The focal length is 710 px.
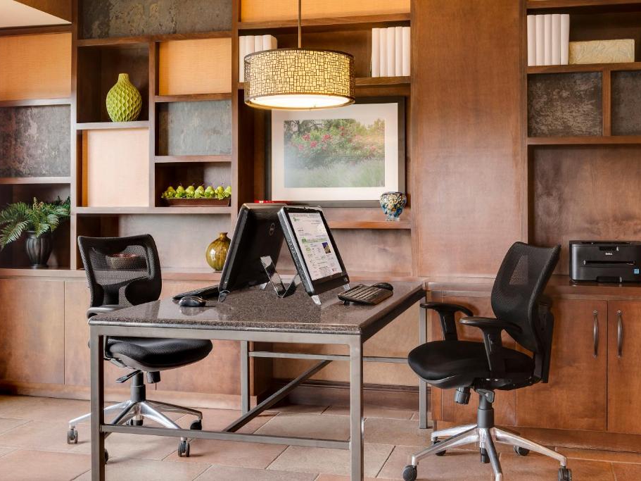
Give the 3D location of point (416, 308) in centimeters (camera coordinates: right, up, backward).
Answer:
(60, -43, -450)

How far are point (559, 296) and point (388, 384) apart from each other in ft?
4.29

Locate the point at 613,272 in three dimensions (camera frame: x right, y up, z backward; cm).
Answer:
(159, -18, -389)

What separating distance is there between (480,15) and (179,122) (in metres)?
1.99

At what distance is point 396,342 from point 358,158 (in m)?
1.21

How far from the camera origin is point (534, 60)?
4.04m

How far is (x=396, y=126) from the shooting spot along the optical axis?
4589mm

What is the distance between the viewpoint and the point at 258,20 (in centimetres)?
446

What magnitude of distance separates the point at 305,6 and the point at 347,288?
1939 millimetres

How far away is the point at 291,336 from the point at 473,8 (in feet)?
8.45

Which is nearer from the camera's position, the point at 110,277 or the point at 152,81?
the point at 110,277

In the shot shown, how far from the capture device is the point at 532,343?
132 inches

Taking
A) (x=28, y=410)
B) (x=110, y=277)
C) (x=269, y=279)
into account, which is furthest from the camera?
(x=28, y=410)

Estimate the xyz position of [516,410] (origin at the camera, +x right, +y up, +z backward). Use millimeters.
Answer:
(1057, -917, -3859)

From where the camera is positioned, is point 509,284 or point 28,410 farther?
point 28,410

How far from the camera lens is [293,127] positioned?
4721 mm

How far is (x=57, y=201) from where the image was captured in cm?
492

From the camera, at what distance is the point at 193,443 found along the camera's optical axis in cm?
384

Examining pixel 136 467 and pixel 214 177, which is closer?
pixel 136 467

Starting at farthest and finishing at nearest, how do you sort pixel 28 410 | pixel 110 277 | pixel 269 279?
pixel 28 410 > pixel 110 277 > pixel 269 279

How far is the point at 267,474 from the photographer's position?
11.2 ft

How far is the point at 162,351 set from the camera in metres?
3.55

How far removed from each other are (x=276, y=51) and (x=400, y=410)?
256cm
